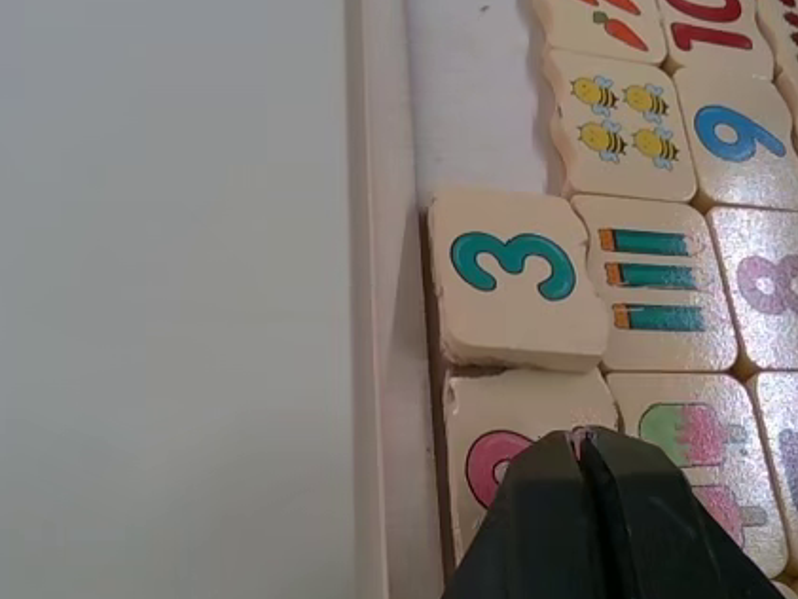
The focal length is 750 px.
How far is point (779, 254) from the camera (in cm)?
14.7
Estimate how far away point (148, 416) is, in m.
0.105
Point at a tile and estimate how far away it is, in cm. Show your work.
Location: (520, 302)
Edges: (433, 279), (588, 279)
Apparent size = 588 - 433 = 155 px
Real size: about 2.7 cm
Depth = focal length * real size / apparent size = 750 * 2.7 / 155 = 13.1 cm
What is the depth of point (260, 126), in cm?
13.0
